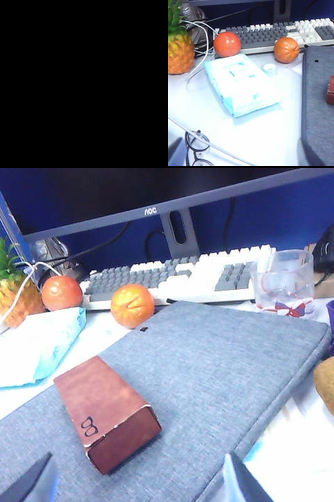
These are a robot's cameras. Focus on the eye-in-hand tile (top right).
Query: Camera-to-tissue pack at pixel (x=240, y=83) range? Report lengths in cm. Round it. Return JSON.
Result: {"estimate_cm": 46}
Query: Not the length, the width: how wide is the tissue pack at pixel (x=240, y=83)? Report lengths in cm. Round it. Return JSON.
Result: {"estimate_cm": 13}
